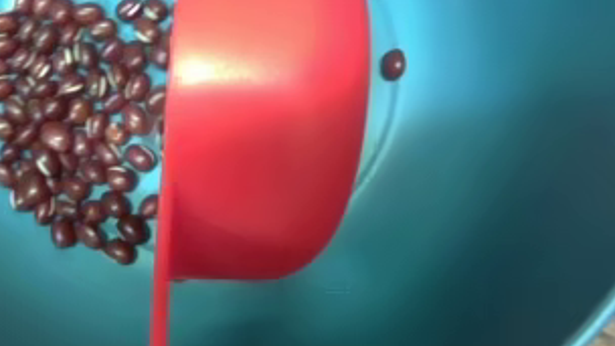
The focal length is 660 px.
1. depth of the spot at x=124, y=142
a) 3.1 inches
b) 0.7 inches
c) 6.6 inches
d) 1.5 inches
c)
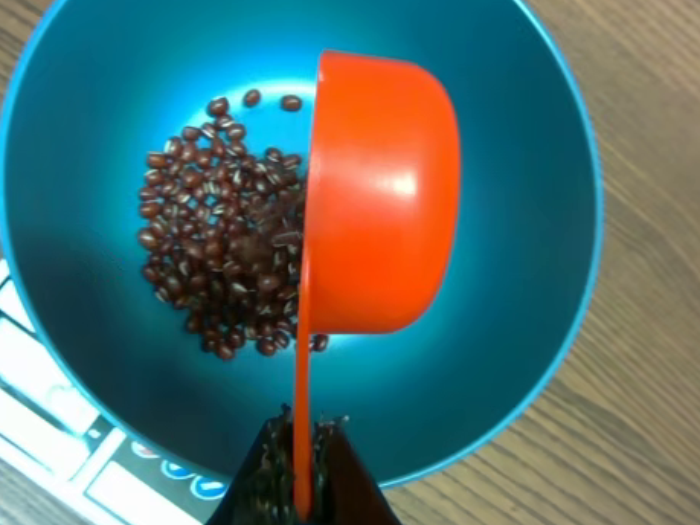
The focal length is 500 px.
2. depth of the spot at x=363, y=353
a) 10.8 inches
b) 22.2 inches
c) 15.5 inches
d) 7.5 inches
d)
